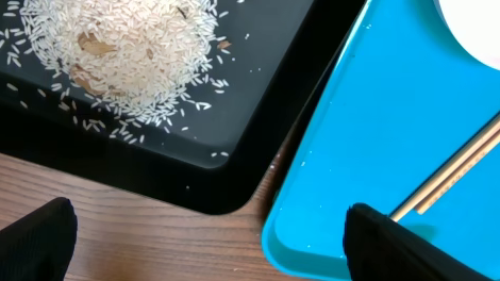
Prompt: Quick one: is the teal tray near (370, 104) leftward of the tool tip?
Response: no

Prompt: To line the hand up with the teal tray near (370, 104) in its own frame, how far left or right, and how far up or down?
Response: 11.9 centimeters right, 4.8 centimeters down

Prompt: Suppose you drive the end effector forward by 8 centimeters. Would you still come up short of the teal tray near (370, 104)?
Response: yes

